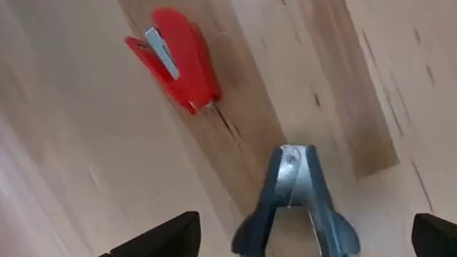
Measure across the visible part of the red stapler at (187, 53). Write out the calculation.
Real span ~ 2.7 cm
Edge pixels: (156, 79), (205, 39)
Span in the image = sqrt((205 - 156)**2 + (79 - 39)**2) = 63 px
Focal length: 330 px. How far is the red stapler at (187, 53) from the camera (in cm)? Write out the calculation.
Distance = focal length * real span / span in the image = 330 * 2.7 / 63 = 14.1 cm
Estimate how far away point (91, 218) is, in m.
0.161
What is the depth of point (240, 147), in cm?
15.4
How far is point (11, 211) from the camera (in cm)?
16.0
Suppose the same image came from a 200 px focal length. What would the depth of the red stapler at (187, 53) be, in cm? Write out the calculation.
Distance = focal length * real span / span in the image = 200 * 2.7 / 63 = 8.6 cm
